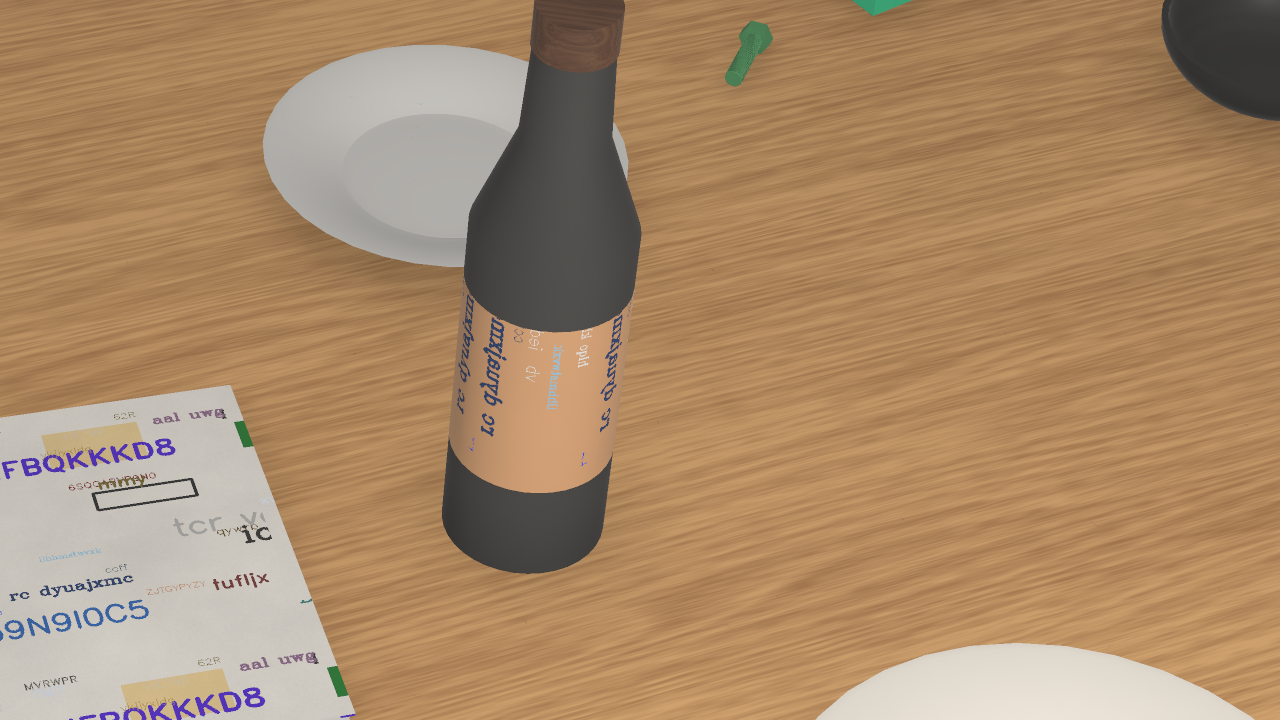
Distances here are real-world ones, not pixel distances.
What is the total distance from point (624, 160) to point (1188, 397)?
0.250 metres

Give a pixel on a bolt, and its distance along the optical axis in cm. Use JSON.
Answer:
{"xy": [748, 50], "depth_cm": 154.4}

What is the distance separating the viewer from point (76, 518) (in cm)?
127.9

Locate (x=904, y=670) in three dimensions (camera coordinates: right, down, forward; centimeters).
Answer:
(9.3, 10.9, 125.3)

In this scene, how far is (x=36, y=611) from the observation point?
1242 mm

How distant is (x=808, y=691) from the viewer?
1.264m

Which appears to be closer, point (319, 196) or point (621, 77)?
point (319, 196)

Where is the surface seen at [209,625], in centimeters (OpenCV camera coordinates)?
(-15.1, 9.3, 124.5)

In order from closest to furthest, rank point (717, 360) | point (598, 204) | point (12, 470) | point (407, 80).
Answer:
point (598, 204), point (12, 470), point (717, 360), point (407, 80)

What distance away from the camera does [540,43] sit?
3.834 ft

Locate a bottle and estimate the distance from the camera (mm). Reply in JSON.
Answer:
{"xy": [545, 310], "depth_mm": 1215}

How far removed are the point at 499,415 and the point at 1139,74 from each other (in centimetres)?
45.0

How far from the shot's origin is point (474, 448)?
1.267 metres

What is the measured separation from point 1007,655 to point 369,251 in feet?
1.022

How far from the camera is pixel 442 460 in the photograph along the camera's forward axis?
1.337 m

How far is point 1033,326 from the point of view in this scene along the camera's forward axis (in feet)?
4.708

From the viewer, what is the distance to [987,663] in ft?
4.139

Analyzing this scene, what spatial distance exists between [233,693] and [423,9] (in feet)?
1.423

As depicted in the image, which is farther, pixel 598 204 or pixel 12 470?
pixel 12 470
